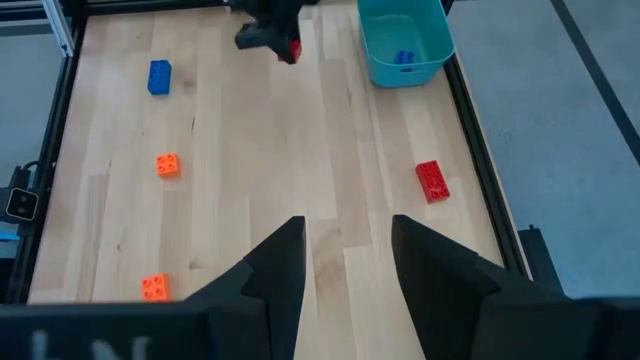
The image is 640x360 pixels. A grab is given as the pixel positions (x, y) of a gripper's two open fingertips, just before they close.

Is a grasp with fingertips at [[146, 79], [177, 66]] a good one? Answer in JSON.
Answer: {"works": true}

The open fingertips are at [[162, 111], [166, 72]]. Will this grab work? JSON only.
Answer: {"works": false, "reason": "finger_hits_object"}

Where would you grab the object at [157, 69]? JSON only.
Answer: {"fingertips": [[147, 74], [176, 76]]}

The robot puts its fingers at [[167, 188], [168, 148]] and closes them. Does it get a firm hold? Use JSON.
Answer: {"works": true}

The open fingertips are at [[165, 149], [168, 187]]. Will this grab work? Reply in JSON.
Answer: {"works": true}

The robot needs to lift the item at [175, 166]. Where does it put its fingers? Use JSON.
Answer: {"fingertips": [[154, 171], [186, 163]]}

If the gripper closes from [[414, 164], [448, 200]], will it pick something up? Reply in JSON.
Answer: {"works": true}

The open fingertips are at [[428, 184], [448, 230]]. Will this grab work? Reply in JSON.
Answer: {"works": false, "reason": "finger_hits_object"}

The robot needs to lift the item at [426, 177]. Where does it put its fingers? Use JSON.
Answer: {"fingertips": [[415, 187], [445, 179]]}

